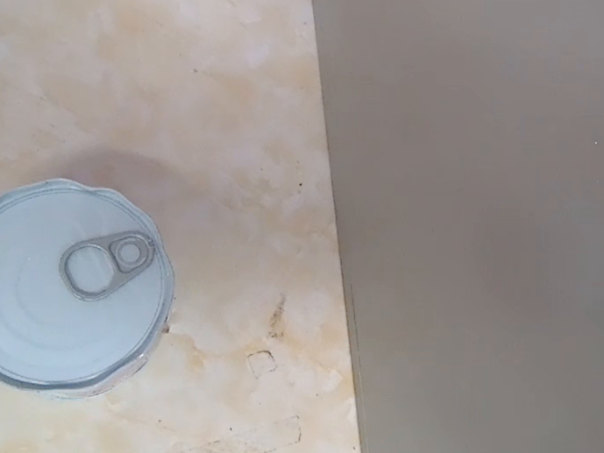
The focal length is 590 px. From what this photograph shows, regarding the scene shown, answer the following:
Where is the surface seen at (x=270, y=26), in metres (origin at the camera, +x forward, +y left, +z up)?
(0.351, 0.015, 0.108)

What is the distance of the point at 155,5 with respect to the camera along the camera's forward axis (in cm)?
33.6

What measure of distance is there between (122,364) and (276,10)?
21.6 cm

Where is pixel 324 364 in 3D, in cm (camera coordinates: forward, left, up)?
(30.8, -1.4, -6.8)

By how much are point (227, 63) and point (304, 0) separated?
65mm

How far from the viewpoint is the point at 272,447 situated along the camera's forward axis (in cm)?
29.0

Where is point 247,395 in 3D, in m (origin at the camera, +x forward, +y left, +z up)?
(0.295, 0.024, -0.078)

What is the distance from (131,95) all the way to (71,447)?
160 mm

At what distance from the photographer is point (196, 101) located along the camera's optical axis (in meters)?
0.328

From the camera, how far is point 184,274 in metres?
0.302

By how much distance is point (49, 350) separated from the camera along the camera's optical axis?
0.224m

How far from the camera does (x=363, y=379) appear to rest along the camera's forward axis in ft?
0.971

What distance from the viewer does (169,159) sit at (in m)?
0.315

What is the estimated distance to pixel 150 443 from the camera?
0.279 metres

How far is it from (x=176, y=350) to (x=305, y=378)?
0.065m

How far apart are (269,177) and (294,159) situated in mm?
18

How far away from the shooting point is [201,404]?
0.288 metres
